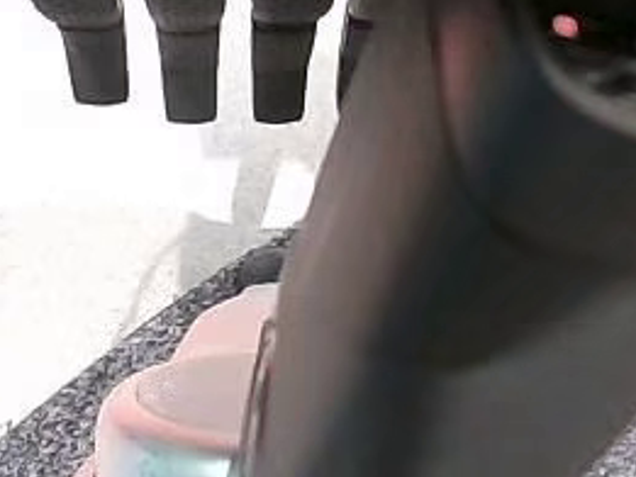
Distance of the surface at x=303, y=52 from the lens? The z-distance from the camera to the surface at x=303, y=52 is 18 centimetres.
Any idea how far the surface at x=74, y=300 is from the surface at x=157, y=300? The distance from the surface at x=74, y=300 to the surface at x=157, y=300 is 6 centimetres.
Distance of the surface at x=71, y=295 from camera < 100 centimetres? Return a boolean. True
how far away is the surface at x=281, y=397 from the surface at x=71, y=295 The real-world distance between the surface at x=71, y=295 and the surface at x=281, y=397 is approximately 42 centimetres.
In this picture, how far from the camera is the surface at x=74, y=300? The camera is separated from the surface at x=74, y=300 by 47 centimetres.
